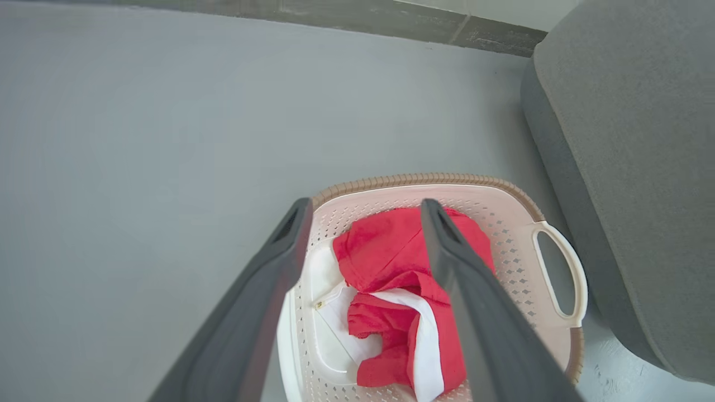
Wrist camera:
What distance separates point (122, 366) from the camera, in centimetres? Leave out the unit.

26.1

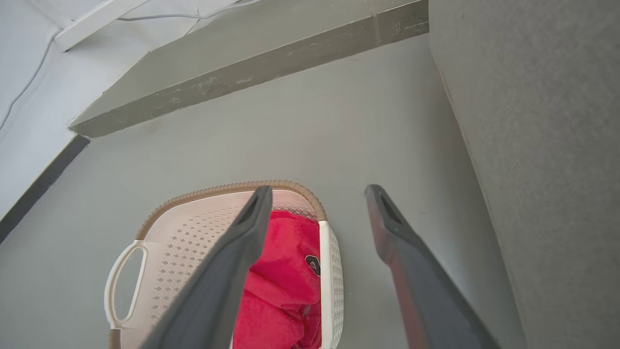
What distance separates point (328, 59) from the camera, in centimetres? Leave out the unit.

52.8

